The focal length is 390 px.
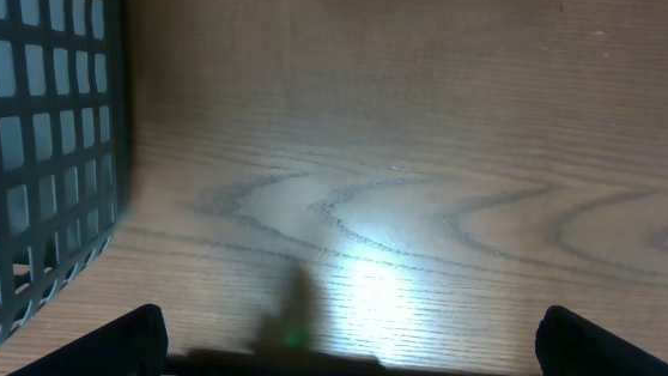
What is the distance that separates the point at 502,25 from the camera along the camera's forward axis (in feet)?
0.998

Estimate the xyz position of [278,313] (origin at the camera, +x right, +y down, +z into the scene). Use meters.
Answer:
(-0.054, 0.121, 0.378)

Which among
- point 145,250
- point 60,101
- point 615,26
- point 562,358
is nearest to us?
point 562,358

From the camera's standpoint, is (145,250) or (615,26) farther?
(145,250)

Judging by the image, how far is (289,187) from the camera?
346mm

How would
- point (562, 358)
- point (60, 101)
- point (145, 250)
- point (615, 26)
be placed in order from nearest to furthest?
point (562, 358) → point (60, 101) → point (615, 26) → point (145, 250)

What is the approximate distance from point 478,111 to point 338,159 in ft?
0.410

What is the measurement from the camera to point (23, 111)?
8.16 inches

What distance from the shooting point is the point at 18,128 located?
0.204m

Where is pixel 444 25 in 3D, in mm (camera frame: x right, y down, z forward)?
(88, -129, 306)

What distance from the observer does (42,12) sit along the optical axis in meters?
0.216

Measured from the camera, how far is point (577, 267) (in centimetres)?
35.3

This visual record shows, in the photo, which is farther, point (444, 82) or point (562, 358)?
point (444, 82)

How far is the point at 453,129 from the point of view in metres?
0.327

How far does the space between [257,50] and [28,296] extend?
0.226 m

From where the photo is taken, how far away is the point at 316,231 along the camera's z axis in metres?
0.355

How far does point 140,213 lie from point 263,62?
0.176m

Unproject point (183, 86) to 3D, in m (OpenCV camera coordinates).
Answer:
(-0.125, -0.084, 0.328)

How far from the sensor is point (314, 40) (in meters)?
0.314

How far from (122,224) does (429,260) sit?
284 mm

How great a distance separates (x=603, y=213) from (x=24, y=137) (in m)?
0.430

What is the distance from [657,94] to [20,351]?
0.641 metres

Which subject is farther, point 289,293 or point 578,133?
point 289,293
